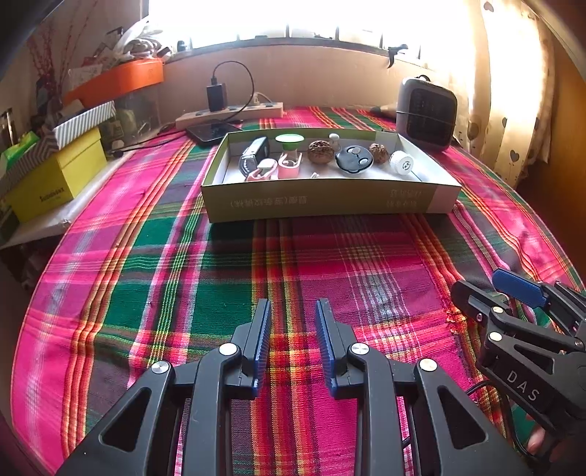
Input: depth of the spot at 277,100
Give it in cm.
Output: 54.8 centimetres
Input: depth of the spot at 332,203
Give it in cm.
Output: 17.6 centimetres
Input: depth of the spot at 411,350
Give it in cm.
Output: 10.8 centimetres
